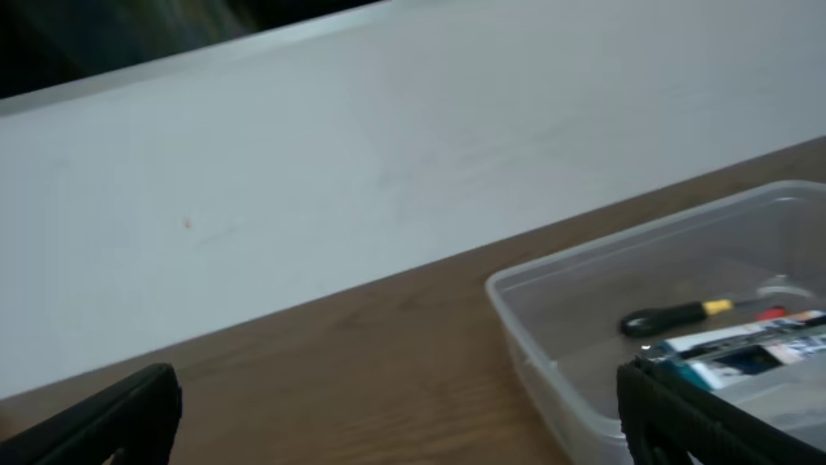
Input: Compute the depth of the container at 736,249 in camera coordinates. (Unit: cm) Format: JSON
Output: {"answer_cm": 41.1}
Input: What's the sideways correction so the jaws line up with the screwdriver in cm? Format: JSON Positive means right.
Output: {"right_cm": 21.6}
Input: How far should you strafe to line up with the container at 736,249 in cm? Format: JSON Positive means right.
Output: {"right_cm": 31.8}
Input: Checking: how far is the screwdriver from my camera right now in cm? Format: JSON
Output: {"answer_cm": 38.7}
